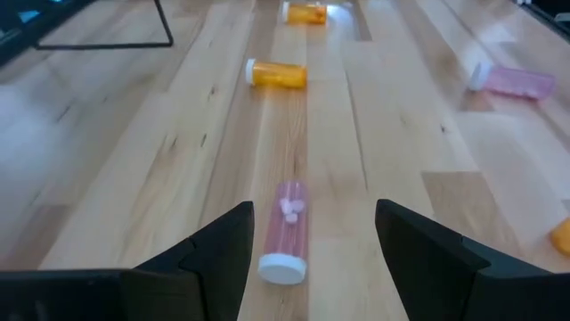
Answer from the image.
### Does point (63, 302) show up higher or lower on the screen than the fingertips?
Lower.

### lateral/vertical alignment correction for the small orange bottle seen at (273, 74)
26 millimeters to the left; 40 millimeters up.

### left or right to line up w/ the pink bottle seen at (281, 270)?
Left.

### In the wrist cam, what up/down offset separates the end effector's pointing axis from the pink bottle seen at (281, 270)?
53 millimeters down.

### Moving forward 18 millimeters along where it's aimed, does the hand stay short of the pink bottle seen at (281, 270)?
Yes.

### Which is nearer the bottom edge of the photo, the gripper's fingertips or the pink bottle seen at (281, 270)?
The pink bottle seen at (281, 270).

